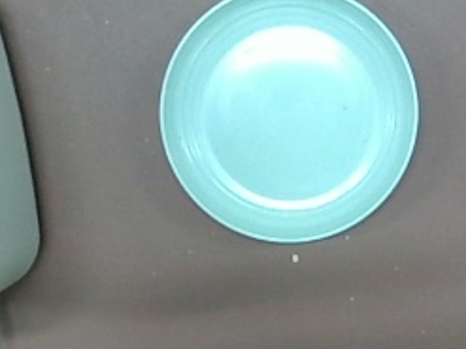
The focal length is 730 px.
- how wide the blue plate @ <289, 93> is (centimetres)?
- 19.8 centimetres.
